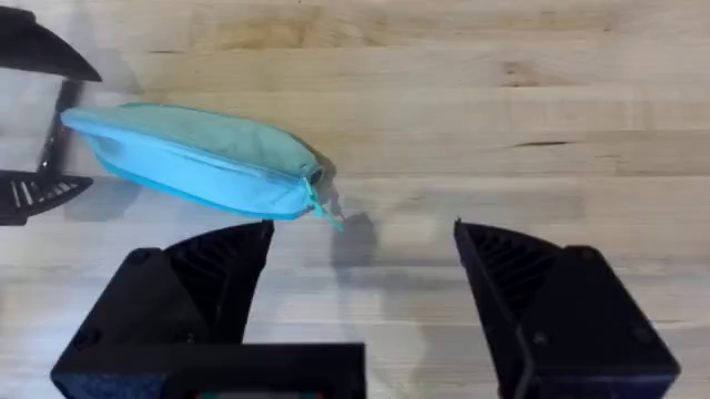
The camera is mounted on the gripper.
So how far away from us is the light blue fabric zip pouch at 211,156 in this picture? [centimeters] 32.5 centimeters
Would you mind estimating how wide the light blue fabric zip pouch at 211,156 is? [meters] 0.085 meters
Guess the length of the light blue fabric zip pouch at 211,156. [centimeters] 21.5 centimeters
